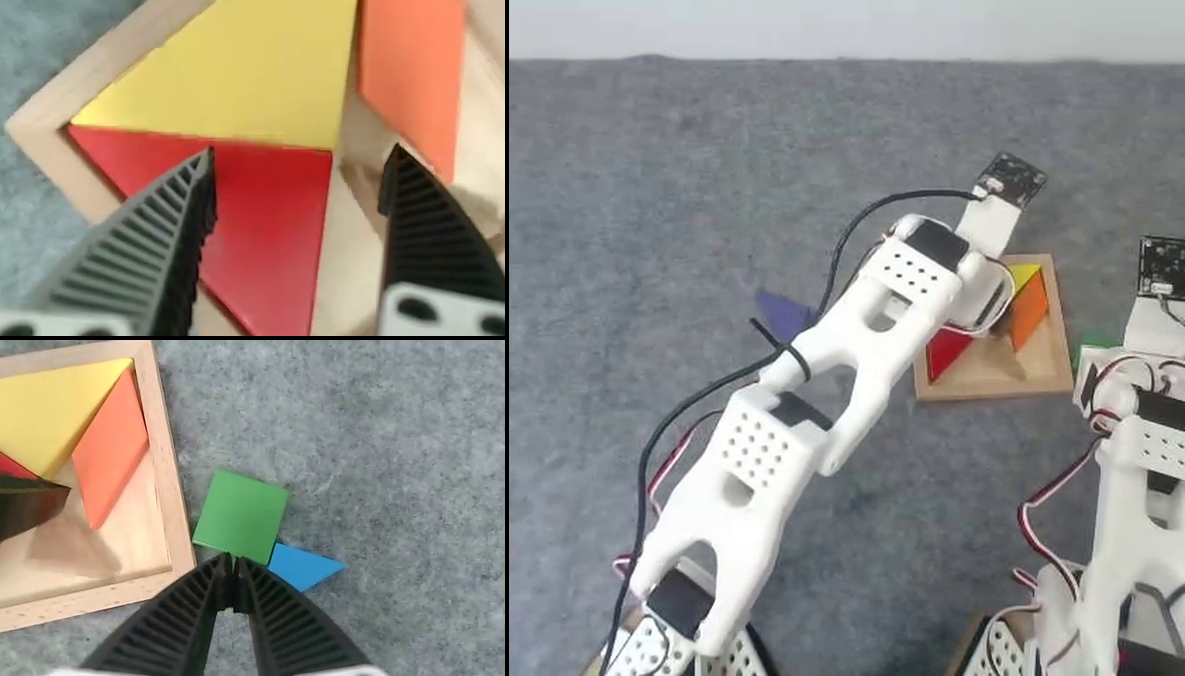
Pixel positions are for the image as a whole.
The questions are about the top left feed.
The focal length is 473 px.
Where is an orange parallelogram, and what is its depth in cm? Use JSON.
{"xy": [409, 46], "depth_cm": 12.1}
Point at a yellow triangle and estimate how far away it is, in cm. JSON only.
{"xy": [244, 63], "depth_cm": 12.1}
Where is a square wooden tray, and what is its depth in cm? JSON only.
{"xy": [39, 129], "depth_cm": 12.2}
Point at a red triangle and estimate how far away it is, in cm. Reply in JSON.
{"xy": [266, 236], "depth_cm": 12.8}
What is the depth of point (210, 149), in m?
0.121
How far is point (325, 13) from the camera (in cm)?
12.0
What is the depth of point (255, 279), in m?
0.129
